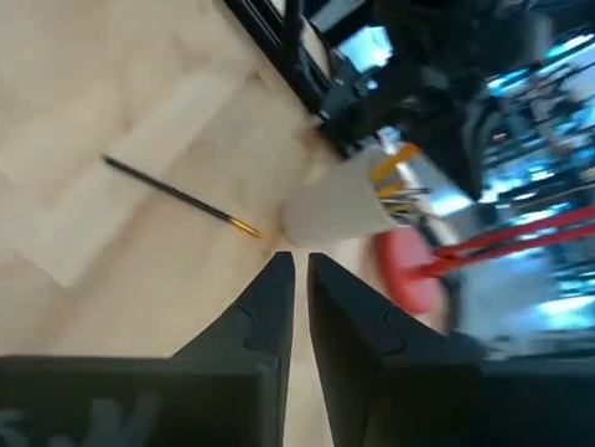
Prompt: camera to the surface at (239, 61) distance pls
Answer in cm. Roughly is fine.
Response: 49

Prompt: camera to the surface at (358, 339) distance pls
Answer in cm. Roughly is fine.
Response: 7

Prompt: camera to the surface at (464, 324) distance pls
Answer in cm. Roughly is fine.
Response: 70

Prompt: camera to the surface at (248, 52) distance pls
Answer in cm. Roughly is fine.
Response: 51

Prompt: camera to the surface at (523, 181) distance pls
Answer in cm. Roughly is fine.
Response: 457

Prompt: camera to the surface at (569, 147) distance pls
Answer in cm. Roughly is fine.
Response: 440

